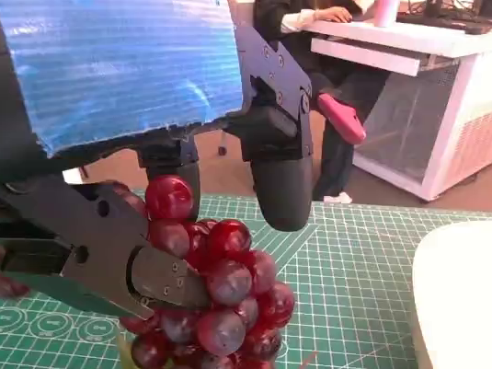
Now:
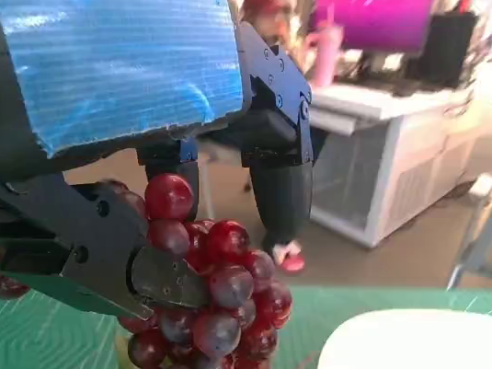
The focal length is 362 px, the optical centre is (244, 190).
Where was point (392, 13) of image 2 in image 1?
out of view
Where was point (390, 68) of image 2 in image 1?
[463, 3]
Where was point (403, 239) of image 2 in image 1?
[463, 194]
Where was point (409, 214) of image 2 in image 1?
[472, 168]
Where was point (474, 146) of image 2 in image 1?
out of view
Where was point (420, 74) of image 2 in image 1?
out of view
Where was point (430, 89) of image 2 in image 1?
out of view
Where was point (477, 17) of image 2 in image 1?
out of view
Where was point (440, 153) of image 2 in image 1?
out of view
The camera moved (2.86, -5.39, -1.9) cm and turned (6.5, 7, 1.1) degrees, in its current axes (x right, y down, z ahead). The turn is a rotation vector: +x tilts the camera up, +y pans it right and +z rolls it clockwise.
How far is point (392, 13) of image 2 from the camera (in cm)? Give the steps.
Same point in image 1: out of view, so can't triangulate
Estimated depth ≈ 172.1 cm
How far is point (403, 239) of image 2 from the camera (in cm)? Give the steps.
Same point in image 1: (463, 194)
Lens distortion: small
With the camera's turn undone = (463, 194) rotated by (-6.5, -7, -1.1) degrees = (408, 230)
Shift in y = 230 - 239 = -9 px, too small to triangulate
Estimated depth ≈ 203.7 cm
